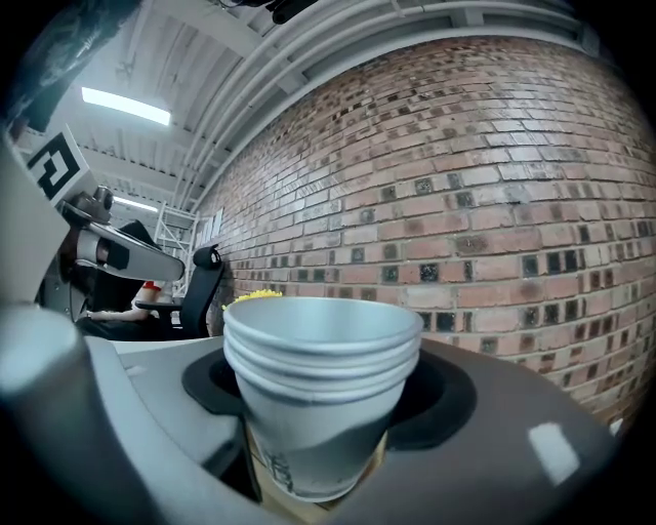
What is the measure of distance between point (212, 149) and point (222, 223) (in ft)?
3.917

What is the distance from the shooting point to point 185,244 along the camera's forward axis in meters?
1.921

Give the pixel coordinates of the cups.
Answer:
(320, 390)

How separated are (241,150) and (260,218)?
1253 mm

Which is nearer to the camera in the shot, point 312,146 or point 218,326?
point 312,146

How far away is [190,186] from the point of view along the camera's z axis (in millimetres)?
2110

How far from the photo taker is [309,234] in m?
0.571

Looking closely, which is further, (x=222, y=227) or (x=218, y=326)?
(x=222, y=227)

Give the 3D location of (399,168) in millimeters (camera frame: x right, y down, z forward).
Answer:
(220, -263, 403)

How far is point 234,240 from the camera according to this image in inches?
38.57

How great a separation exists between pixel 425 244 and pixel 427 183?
0.172 m

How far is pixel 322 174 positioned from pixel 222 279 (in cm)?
99.1

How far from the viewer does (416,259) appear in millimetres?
349

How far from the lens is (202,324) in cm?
73.3

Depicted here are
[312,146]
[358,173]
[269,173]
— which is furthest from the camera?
[269,173]

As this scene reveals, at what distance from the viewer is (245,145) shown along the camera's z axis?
1.336m

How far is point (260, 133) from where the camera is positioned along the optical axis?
1.141 m

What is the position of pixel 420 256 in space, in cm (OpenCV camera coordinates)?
(23.2, 0.2, 34.4)
